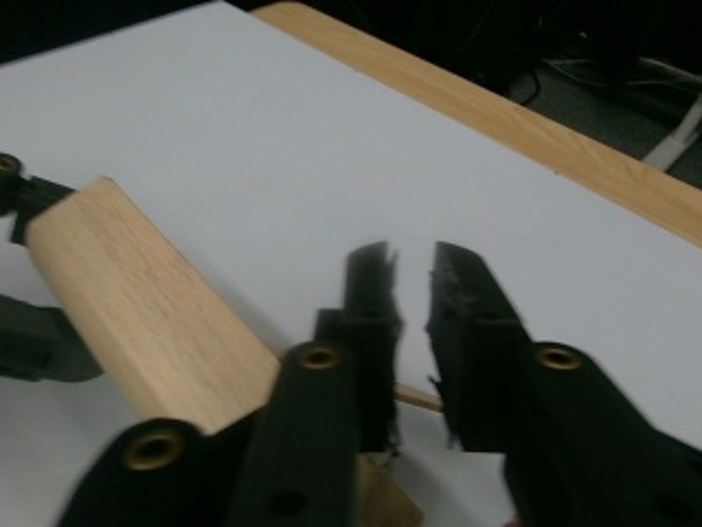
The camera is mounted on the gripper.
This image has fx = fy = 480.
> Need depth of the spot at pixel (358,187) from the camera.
32.3 centimetres
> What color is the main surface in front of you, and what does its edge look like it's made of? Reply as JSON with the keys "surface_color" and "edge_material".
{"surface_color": "white", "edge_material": "wood"}
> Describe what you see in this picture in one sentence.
My black gripper fingers are over a white tabletop with a light wooden edge, and a pale wooden object is on the left next to another black gripper-like part.
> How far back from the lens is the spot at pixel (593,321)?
25.8 centimetres
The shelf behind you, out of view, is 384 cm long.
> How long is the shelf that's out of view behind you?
It's 384 cm long.
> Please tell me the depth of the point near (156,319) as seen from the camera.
11.1 centimetres
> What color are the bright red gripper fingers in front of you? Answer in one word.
Black
